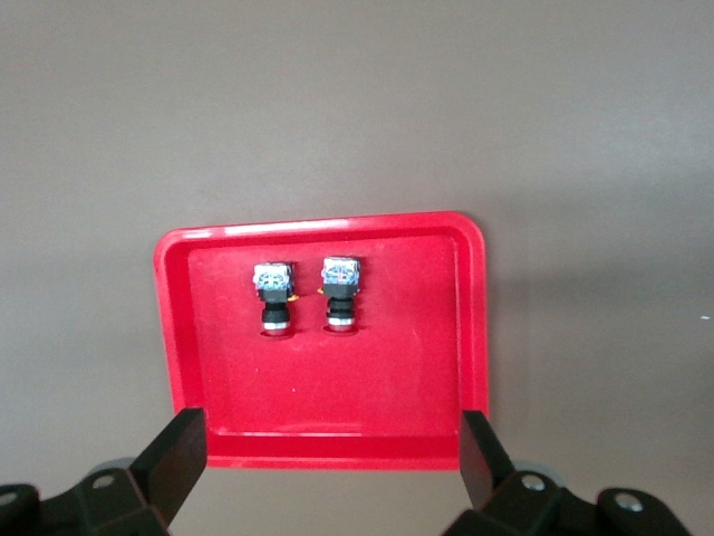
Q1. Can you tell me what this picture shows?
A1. A red tray with small black, blue and silver parts in it sits on a plain grey surface, with dark gripper fingers reaching in from the bottom corners.

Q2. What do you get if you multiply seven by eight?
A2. Seven times eight is 56.

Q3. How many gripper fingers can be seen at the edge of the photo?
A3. There are two gripper fingers.

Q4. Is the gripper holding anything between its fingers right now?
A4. Nothing that I can see

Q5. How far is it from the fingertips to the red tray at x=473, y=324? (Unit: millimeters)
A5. 283

